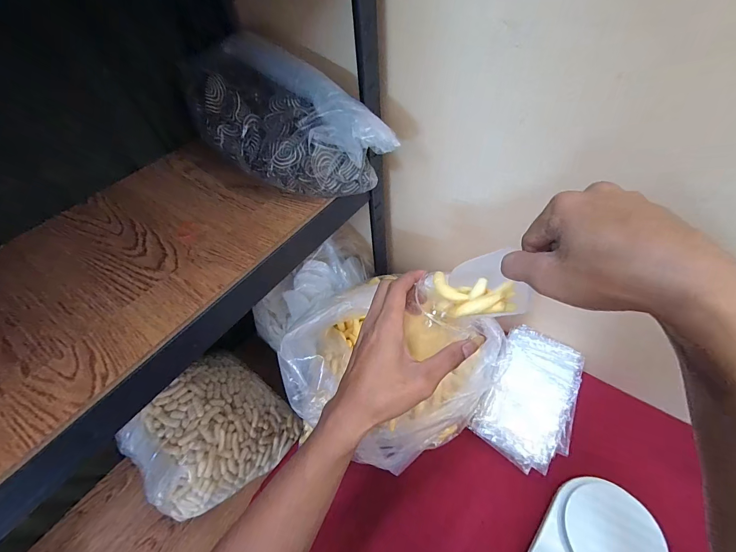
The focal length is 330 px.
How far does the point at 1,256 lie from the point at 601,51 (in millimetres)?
759

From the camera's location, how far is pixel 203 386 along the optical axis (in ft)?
2.012

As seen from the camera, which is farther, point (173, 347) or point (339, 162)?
point (339, 162)

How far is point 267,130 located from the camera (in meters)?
0.426

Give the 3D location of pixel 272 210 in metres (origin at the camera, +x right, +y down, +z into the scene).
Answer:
(-0.126, -0.086, 0.437)

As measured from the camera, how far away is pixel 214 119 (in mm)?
448

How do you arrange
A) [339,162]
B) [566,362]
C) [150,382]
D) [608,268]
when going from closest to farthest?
[608,268]
[150,382]
[339,162]
[566,362]

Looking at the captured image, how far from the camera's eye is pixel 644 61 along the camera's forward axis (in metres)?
0.368

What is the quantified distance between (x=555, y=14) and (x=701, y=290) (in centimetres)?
39.3

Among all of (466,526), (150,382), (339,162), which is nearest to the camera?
(150,382)

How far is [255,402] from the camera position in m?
0.643

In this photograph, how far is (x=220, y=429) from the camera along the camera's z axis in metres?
0.576

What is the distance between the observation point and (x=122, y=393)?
305 mm

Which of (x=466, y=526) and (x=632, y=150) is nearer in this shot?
(x=632, y=150)

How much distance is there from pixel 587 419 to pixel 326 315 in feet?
1.499

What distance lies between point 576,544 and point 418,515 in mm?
197

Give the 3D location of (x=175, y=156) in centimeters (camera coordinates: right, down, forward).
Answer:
(-30.5, -18.9, 52.7)

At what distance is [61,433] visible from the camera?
0.275 metres

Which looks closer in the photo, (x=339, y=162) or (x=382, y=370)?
(x=382, y=370)

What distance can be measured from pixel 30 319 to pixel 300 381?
0.287 m

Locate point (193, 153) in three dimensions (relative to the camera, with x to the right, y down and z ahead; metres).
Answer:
(-0.282, -0.198, 0.538)

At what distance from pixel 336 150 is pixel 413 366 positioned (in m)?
0.273

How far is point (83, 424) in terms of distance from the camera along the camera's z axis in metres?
0.287
